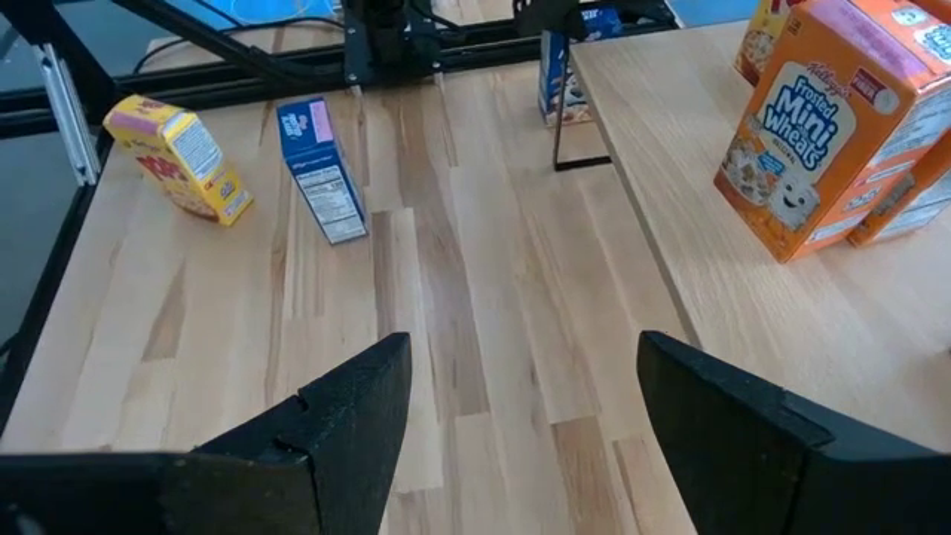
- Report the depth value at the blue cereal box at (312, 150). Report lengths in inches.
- Around 15.5 in.
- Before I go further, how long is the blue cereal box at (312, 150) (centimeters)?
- Around 13.3 cm.
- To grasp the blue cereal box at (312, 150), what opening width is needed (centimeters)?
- Around 4.4 cm.
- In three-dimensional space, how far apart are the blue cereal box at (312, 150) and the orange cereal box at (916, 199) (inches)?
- Around 15.7 in.
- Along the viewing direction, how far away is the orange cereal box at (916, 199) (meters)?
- Around 0.247 m.
